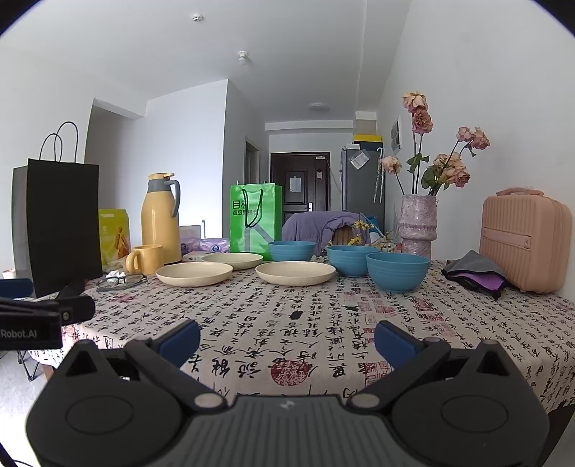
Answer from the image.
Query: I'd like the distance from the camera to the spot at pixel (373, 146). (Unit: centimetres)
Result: 319.7 centimetres.
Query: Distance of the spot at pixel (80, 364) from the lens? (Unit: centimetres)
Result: Somewhere near 6.3 centimetres.
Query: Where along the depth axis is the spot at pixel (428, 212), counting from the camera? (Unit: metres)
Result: Depth: 0.776 metres.
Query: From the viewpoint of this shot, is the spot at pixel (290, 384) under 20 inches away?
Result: yes
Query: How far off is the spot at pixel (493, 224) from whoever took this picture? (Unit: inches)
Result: It's roughly 23.6 inches from the lens.
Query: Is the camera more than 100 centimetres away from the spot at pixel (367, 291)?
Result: no
